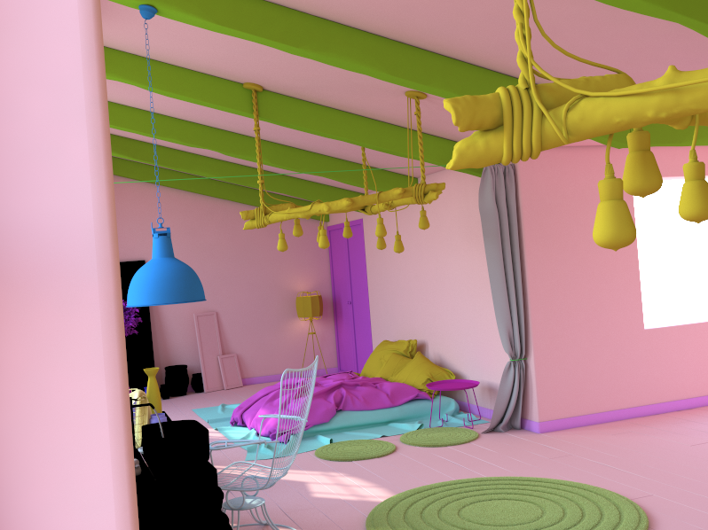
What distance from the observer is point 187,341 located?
12.8 meters

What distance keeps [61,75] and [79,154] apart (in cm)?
8

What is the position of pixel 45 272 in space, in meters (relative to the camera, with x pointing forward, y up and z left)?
(0.80, -0.01, 0.32)

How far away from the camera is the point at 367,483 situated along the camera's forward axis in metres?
6.69

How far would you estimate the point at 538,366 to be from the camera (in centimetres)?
813

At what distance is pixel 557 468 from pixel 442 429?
188 cm

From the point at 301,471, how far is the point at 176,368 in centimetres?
558

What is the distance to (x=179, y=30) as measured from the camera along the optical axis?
20.7 ft

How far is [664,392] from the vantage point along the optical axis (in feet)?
28.5

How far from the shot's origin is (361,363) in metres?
12.7

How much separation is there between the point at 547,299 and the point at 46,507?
25.4 ft

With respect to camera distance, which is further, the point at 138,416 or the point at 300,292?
the point at 300,292

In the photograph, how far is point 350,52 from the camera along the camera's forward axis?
223 inches

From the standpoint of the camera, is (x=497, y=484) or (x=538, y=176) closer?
(x=497, y=484)

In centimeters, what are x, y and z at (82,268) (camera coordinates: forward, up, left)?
(81, 0, 28)

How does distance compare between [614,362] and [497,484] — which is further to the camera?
[614,362]

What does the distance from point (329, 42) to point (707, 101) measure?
13.7 ft

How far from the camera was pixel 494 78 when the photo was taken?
608cm

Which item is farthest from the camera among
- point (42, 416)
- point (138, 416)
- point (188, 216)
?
point (188, 216)

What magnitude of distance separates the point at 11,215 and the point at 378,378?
9.27 meters

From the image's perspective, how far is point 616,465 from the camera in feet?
22.0

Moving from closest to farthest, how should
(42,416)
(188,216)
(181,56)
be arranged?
(42,416) < (181,56) < (188,216)

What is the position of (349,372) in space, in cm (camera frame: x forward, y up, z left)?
(1058, -145, 7)
